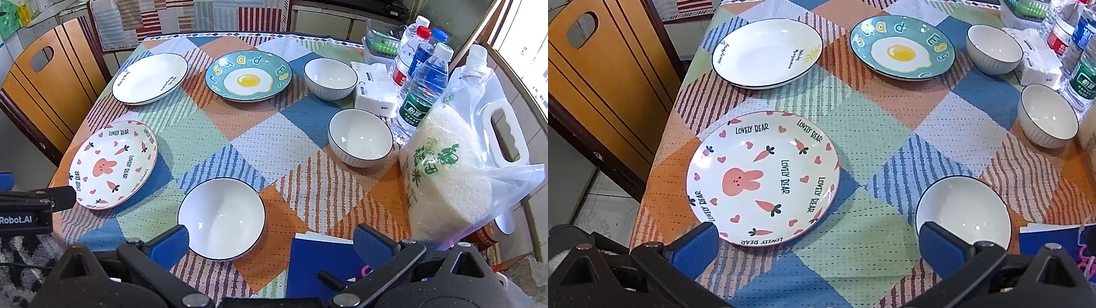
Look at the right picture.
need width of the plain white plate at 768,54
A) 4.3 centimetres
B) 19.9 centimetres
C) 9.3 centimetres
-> B
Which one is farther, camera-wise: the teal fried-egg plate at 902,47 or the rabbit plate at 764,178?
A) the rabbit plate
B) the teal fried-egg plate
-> B
